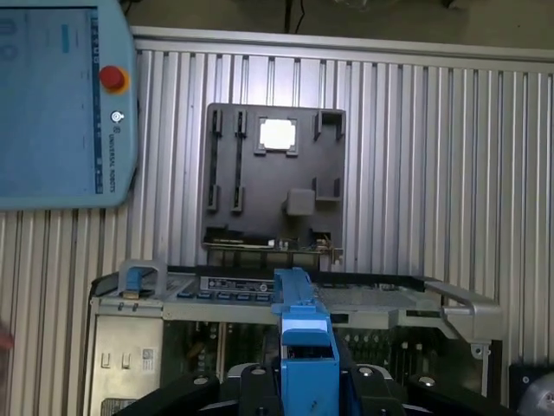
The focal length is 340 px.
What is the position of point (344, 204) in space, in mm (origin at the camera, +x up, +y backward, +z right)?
(12, -512, 101)

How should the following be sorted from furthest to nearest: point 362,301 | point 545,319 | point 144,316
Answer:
point 545,319
point 362,301
point 144,316

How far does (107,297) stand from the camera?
33.2 centimetres

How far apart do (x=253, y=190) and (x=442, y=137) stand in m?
0.30

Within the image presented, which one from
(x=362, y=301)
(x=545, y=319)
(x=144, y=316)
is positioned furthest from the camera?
(x=545, y=319)

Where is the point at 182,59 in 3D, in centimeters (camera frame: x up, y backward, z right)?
(22.8, -50.7, -14.1)

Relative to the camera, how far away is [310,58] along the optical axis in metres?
0.52

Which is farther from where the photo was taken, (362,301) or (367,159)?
(367,159)

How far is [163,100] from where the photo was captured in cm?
50.7

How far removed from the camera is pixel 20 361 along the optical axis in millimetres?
490

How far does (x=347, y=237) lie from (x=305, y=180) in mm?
104

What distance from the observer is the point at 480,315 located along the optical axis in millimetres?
340

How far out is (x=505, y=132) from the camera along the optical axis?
52.5 cm

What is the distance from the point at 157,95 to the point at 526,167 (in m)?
0.58

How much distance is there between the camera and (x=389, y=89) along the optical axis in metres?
0.52

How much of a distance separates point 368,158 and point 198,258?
0.29m

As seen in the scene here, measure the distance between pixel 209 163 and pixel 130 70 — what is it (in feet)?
0.54

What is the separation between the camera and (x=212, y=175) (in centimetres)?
48.6

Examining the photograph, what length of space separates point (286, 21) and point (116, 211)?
3.938 ft

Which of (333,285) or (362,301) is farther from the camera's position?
(333,285)

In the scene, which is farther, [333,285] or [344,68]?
[344,68]

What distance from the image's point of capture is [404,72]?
0.52 meters

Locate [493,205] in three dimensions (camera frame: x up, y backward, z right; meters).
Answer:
(0.010, -0.518, 0.334)
